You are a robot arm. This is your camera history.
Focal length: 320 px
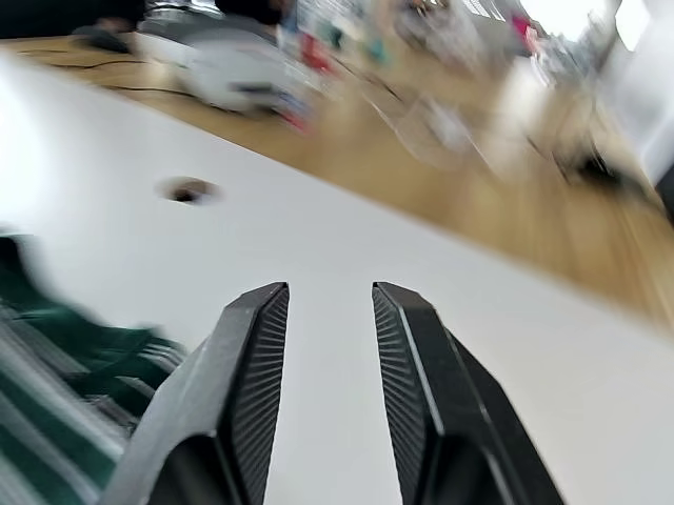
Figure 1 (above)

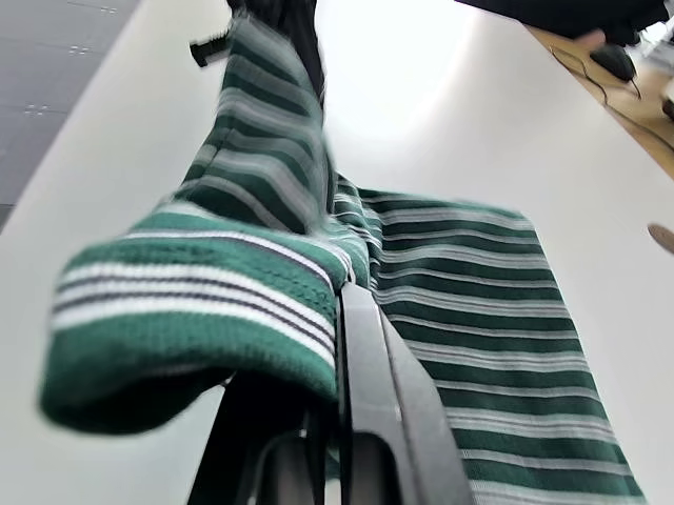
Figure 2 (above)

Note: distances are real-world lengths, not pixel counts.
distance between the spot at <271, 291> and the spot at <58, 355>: 4.0 cm
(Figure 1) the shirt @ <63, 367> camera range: 17.3 cm
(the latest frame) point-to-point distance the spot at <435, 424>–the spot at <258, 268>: 4.4 cm
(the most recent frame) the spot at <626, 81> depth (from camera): 67.4 cm
